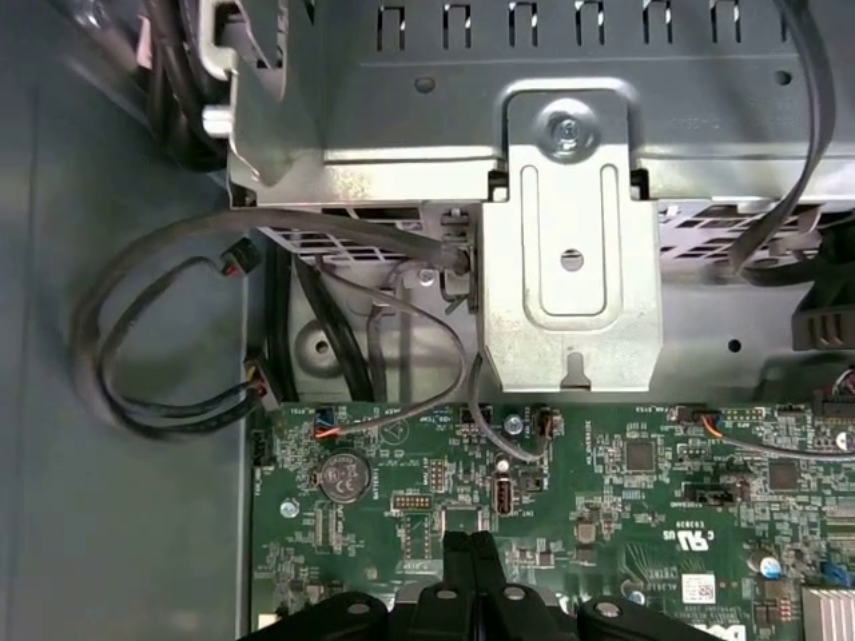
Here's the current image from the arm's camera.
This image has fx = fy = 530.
1. Width of the metal bracket at (x=568, y=250) please.
0.048 m.
2. Figure out the length of the metal bracket at (x=568, y=250).
0.082 m.
